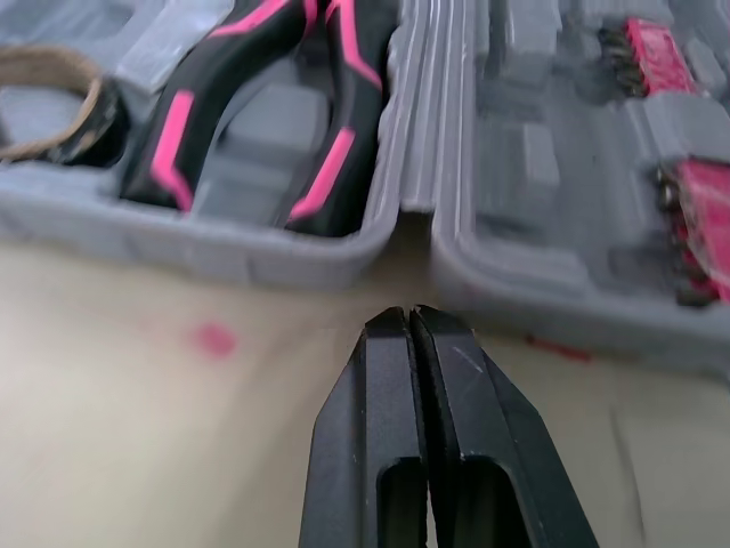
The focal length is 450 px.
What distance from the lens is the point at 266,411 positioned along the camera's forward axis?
0.09 meters

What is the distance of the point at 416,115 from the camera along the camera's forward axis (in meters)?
0.11

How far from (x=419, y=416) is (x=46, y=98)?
4.49 inches

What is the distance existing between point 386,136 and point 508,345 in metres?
0.06

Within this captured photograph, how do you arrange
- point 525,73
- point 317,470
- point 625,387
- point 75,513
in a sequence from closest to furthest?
point 317,470, point 75,513, point 625,387, point 525,73

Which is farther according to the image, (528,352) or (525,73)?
(525,73)

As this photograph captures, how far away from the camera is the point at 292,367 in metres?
0.10

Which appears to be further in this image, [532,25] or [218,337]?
[532,25]

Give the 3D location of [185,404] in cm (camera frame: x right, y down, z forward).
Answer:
(-3.6, 2.4, 9.0)

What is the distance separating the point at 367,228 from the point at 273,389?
3.8 centimetres

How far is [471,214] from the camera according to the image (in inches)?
3.59

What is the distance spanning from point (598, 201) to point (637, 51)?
2.67 inches

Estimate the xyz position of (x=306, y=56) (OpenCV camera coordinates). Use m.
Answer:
(-0.019, -0.068, 0.136)

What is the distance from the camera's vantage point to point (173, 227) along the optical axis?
0.286ft

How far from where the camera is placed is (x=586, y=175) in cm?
12.5

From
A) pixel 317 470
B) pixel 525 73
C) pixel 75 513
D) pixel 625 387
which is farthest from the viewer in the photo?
pixel 525 73

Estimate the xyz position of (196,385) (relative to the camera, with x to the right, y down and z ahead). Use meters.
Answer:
(-0.035, 0.021, 0.092)

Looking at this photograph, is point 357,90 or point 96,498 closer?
point 96,498

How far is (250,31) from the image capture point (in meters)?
0.12

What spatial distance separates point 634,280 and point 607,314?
29 millimetres

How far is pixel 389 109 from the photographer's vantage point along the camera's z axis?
112mm

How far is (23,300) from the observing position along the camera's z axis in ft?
0.32

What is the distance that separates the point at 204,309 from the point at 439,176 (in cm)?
5.9
